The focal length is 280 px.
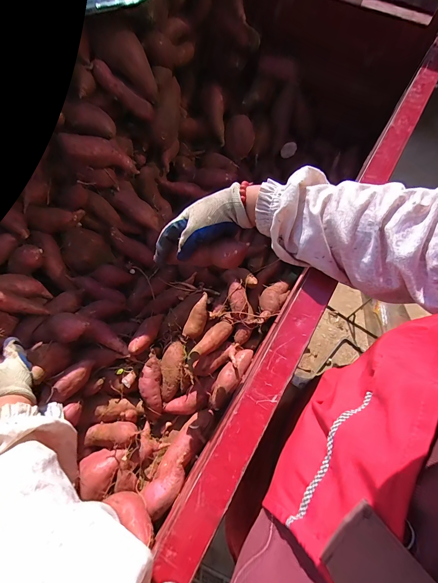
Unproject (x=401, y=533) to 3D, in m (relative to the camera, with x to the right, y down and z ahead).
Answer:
(0.081, 0.108, 0.127)

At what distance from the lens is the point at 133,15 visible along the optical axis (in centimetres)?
56.0

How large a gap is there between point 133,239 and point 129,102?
297 millimetres

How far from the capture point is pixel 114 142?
62.4 cm

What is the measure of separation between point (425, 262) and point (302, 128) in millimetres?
758

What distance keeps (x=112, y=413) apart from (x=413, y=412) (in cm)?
56.7

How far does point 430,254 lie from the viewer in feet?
0.911

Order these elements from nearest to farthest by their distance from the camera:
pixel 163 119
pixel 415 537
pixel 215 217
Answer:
pixel 415 537
pixel 215 217
pixel 163 119

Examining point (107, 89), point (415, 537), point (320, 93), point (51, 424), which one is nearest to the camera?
point (415, 537)

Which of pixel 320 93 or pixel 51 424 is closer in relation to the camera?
pixel 51 424

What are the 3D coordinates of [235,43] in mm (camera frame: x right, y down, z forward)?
(40, -601, 689)

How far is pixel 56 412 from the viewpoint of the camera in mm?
495

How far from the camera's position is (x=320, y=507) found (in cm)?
16.5

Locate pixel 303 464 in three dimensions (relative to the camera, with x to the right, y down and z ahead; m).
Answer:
(0.059, 0.121, 0.199)

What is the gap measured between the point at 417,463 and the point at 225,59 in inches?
35.47

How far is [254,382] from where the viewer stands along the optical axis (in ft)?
1.008

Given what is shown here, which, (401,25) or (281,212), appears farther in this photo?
(401,25)

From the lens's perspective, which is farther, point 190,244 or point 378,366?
point 190,244

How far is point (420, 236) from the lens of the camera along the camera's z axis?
10.91 inches

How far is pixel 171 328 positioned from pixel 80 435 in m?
0.268

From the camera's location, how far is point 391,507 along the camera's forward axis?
13.4cm

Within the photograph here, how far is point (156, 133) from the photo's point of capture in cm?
67.8

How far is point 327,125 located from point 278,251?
0.858 metres
